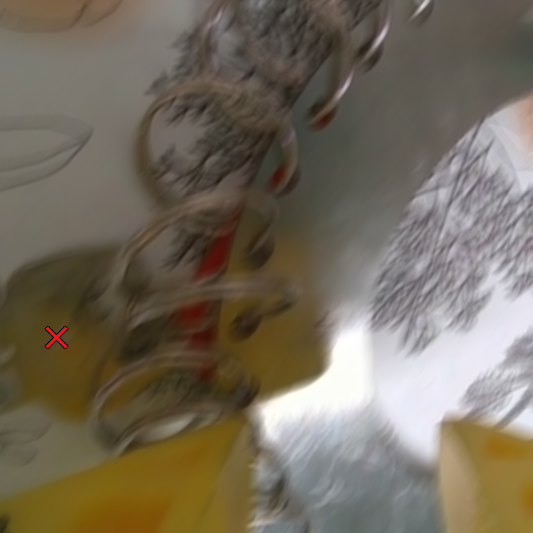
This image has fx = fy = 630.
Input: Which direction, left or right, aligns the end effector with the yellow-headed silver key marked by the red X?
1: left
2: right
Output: 1
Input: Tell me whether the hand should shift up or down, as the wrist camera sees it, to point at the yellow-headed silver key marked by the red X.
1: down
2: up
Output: 2
